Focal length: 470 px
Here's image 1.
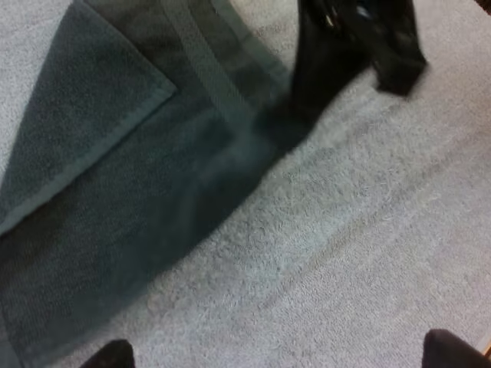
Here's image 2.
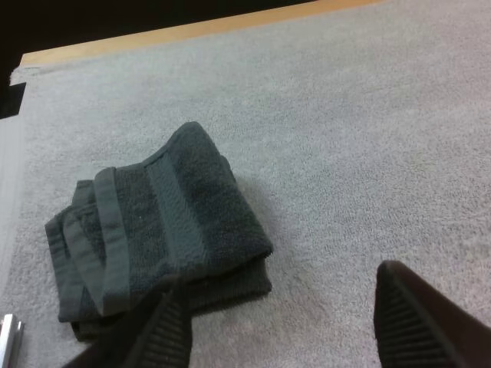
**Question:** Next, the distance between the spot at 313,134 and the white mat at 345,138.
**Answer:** Close to 0.03 metres.

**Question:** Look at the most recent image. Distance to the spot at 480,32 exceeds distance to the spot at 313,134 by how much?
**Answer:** I'd say 0.10 metres.

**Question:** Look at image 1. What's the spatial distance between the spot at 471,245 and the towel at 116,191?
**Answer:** About 0.29 metres.

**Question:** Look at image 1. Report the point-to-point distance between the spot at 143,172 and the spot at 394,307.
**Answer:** It comes to 0.21 metres.

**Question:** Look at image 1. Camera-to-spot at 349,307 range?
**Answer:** 0.35 metres, roughly.

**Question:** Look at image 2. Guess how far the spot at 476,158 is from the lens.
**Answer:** It's 0.42 metres away.

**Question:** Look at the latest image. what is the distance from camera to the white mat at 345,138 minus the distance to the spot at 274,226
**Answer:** I'd say 0.07 metres.

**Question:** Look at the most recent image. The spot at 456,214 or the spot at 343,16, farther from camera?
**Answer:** The spot at 343,16, by depth.

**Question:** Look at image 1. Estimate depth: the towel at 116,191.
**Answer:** 0.33 metres or so.

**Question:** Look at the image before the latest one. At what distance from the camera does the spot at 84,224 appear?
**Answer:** Maybe 0.31 metres.

